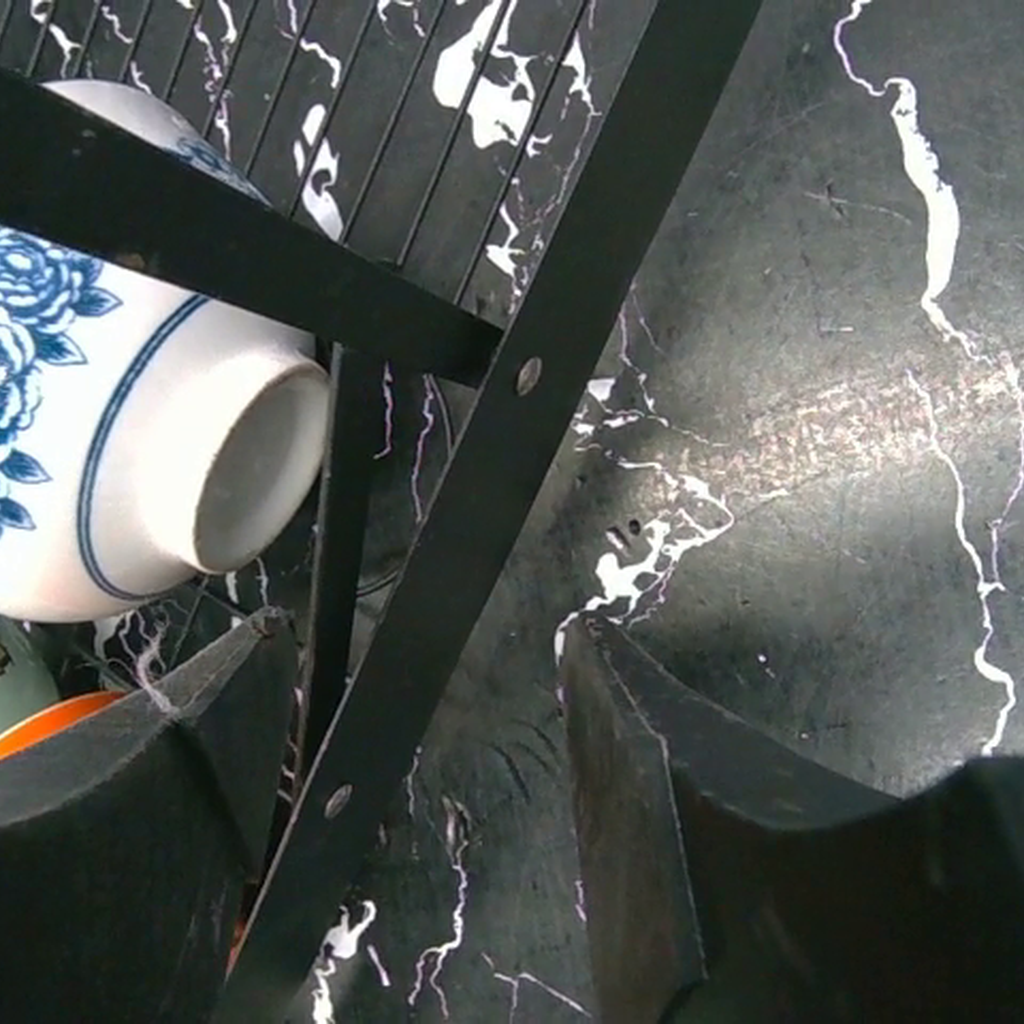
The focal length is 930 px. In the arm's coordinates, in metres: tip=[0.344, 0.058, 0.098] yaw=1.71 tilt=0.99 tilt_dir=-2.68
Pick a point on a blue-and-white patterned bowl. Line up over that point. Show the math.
Blue-and-white patterned bowl: at (58, 417)
Going straight down, the gripper lands at: (585, 604)
Error right in the image ≈ -0.059 m
Error up in the image ≈ 0.035 m
Image right, in the arm's axes = (cos(yaw), sin(yaw)) = (cos(1.71), sin(1.71)) = (-0.139, 0.990)
Image up, in the arm's axes = (-sin(yaw), cos(yaw)) = (-0.990, -0.139)
Move = error right · image right + error up · image up = -0.059 · (-0.139, 0.990) + 0.035 · (-0.990, -0.139) = (-0.026, -0.063) m
Target = tip + move = (0.344, 0.058) + (-0.026, -0.063) = (0.318, -0.005) m
Length of the move = √((-0.026)² + (-0.063)²) = 0.068 m
Lined up to begin with (within 0.02 m)? 0.068 ≥ 0.02, so no
